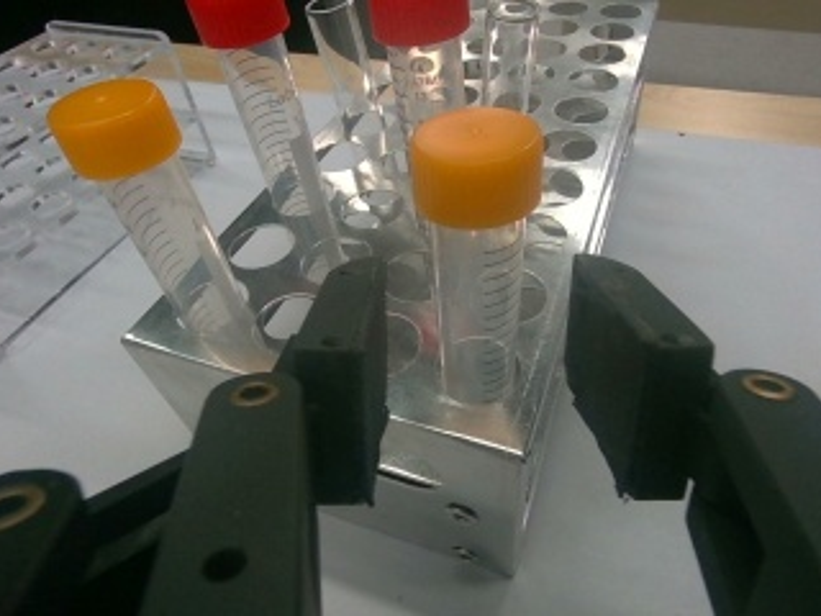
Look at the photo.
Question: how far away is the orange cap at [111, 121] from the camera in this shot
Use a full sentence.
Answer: Seen from the camera, the orange cap at [111, 121] lies at a depth of 0.099 m.

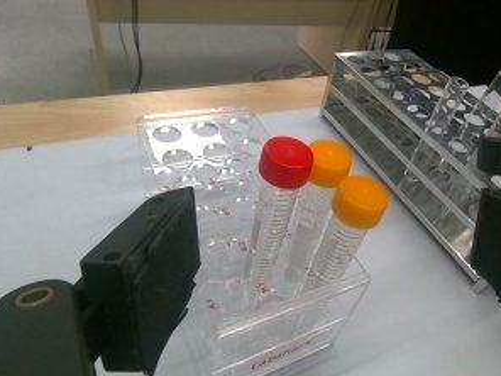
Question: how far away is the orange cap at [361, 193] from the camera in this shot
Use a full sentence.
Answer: Seen from the camera, the orange cap at [361, 193] lies at a depth of 0.143 m.

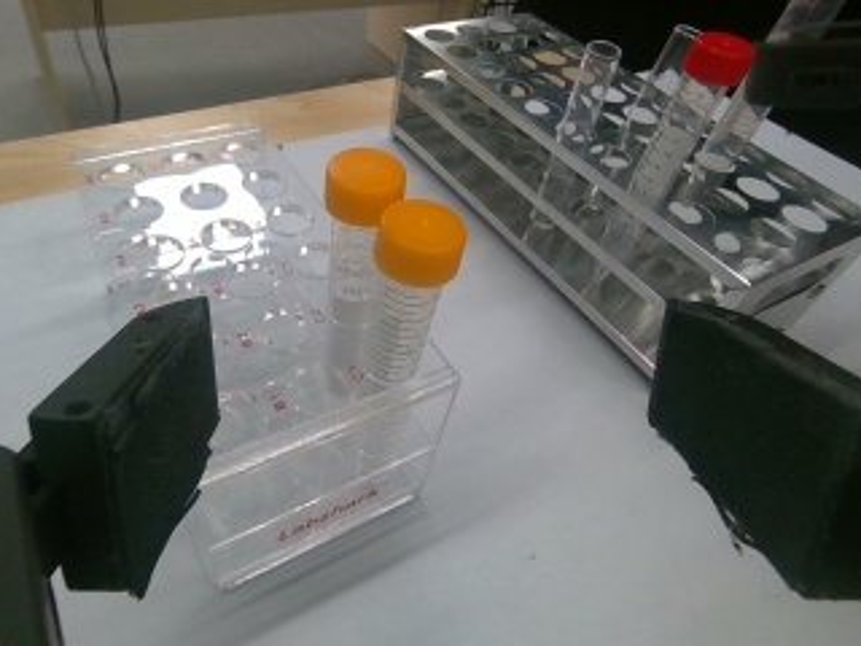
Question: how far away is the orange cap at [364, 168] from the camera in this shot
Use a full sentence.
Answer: Seen from the camera, the orange cap at [364, 168] lies at a depth of 0.148 m.

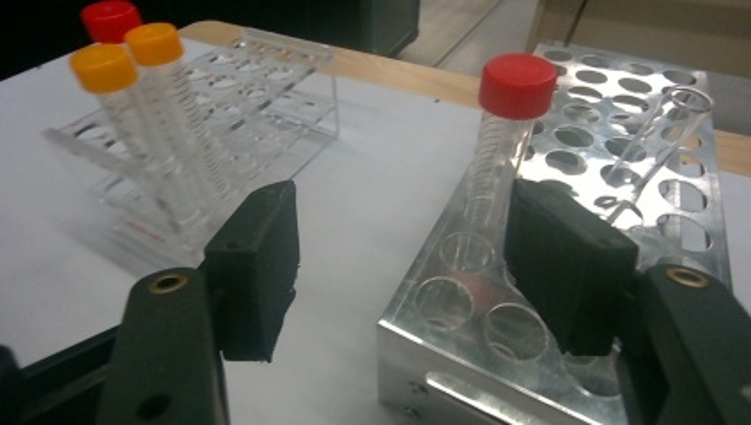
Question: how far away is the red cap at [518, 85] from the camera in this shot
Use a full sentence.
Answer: Seen from the camera, the red cap at [518, 85] lies at a depth of 0.105 m.

